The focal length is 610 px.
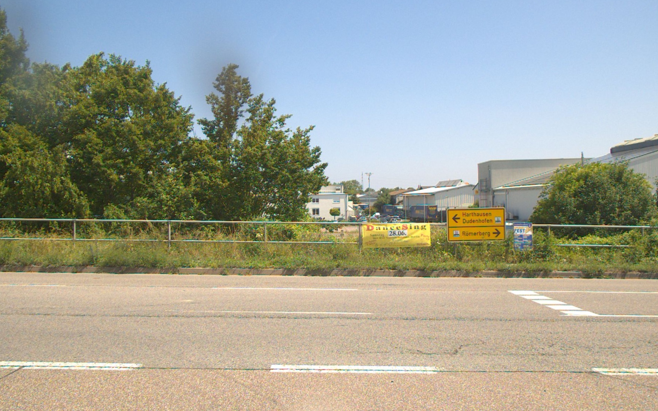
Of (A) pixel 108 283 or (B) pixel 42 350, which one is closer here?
(B) pixel 42 350

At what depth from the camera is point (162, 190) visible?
20540 mm

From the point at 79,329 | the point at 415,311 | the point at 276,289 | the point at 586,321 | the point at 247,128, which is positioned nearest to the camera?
the point at 79,329

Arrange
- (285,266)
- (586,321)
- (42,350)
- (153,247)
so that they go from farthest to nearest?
(153,247) > (285,266) > (586,321) > (42,350)

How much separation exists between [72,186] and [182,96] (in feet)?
17.4

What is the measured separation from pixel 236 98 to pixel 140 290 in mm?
11381

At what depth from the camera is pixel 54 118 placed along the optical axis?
79.7ft

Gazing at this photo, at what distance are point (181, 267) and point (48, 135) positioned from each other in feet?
35.5

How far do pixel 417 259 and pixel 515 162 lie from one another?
5503 cm

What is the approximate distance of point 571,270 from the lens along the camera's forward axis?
52.8 ft

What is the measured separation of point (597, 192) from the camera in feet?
96.7

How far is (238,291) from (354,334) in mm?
4819

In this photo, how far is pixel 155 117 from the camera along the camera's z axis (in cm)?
2351

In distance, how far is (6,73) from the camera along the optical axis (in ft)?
77.1

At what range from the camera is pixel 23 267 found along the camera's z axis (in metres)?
16.0

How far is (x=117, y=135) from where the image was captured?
77.2ft

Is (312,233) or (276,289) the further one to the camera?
(312,233)

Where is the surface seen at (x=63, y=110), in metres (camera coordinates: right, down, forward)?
(-9.89, -3.39, 22.71)

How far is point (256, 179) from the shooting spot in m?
21.2

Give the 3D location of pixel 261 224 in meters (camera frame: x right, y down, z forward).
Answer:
(-2.27, 0.61, 20.38)

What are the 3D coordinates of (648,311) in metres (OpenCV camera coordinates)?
(5.06, 1.60, 9.55)

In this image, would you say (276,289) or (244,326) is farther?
(276,289)

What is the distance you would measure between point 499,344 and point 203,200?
16631 millimetres
